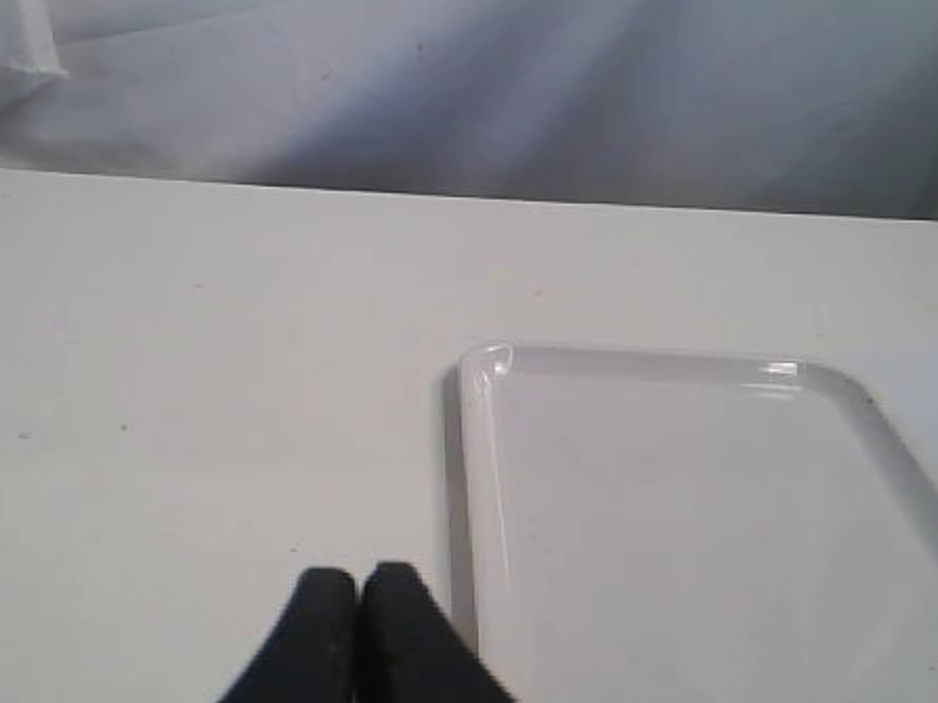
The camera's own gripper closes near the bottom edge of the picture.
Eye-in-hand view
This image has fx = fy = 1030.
1. Quick one: lateral offset from the jaws to the tray near [735, 597] (inches)? Number only. Use signs: + is right.
5.5
2. How much farther forward along the tool axis is the tray near [735, 597] than the fingertips (inches)? Number only.
9.1
